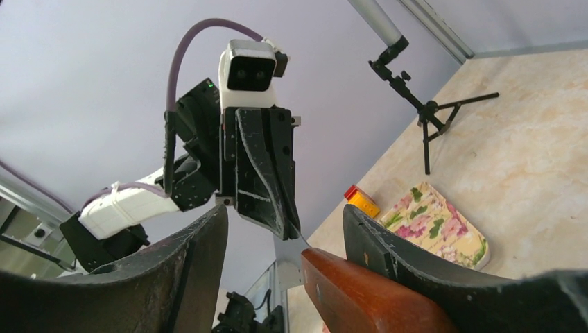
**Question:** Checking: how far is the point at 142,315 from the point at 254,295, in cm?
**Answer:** Roughly 88 cm.

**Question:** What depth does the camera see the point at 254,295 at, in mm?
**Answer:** Roughly 875 mm.

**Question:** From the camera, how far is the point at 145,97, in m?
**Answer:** Roughly 0.74 m.

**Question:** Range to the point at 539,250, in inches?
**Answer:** Roughly 13 in.

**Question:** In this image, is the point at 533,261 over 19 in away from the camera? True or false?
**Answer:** False.

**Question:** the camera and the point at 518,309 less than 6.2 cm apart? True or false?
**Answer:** True.

